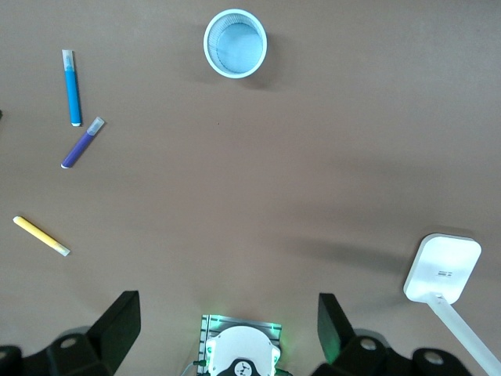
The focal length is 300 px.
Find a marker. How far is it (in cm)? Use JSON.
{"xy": [19, 221], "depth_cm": 65.4}
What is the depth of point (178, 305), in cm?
72.8
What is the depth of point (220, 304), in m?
0.721
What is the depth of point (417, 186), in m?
0.595
